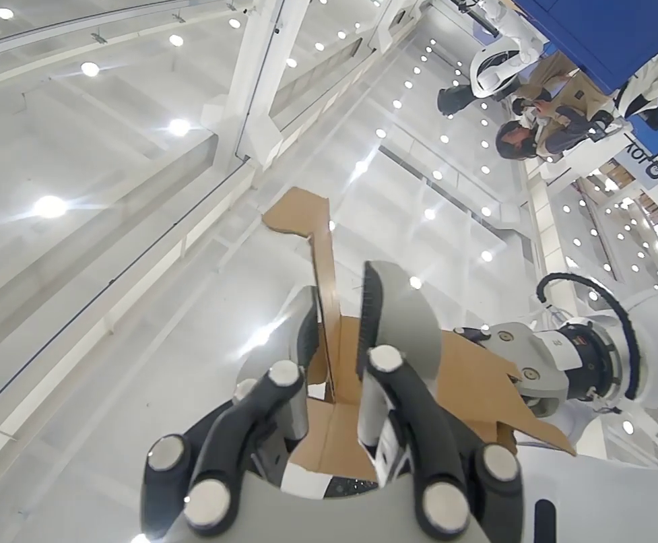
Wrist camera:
Operator: What's the depth to the spot at pixel x=477, y=292? Answer in a sentence.
Robot: Measured from the camera, the spot at pixel x=477, y=292 is 5.1 m away.
Operator: Distance of the spot at pixel x=154, y=386 relative to the spot at pixel x=477, y=292? Answer in a sentence.
Robot: The estimated distance from the spot at pixel x=154, y=386 to the spot at pixel x=477, y=292 is 4.7 m.
Operator: Is the spot at pixel x=154, y=386 at less than 2.6 m from the camera? Reply YES or NO.
Robot: NO.
